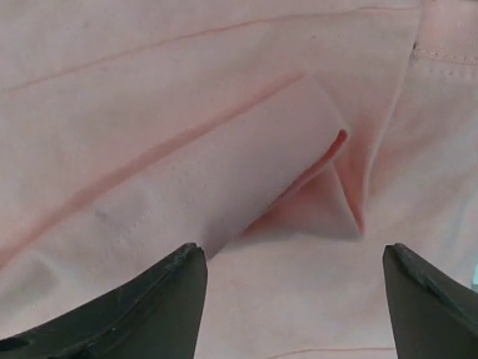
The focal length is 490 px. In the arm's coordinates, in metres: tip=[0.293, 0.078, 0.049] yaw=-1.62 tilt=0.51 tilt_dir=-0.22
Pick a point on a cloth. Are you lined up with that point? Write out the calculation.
Cloth: pixel (275, 79)
Going straight down, the gripper lands at: (285, 216)
Offset right in the picture ≈ -0.002 m
Offset up in the picture ≈ 0.048 m
Picture right, in the arm's axes = (cos(yaw), sin(yaw)) = (cos(-1.62), sin(-1.62)) = (-0.049, -0.999)
Picture up, in the arm's axes = (-sin(yaw), cos(yaw)) = (0.999, -0.049)
Move = offset right · picture right + offset up · picture up = -0.002 · (-0.049, -0.999) + 0.048 · (0.999, -0.049) = (0.048, 0.000) m
Target = tip + move = (0.293, 0.078) + (0.048, 0.000) = (0.341, 0.078) m
Distance to move = √(0.048² + 0.000²) = 0.048 m
Lined up (within 0.02 m)? 0.048 ≥ 0.02, so no
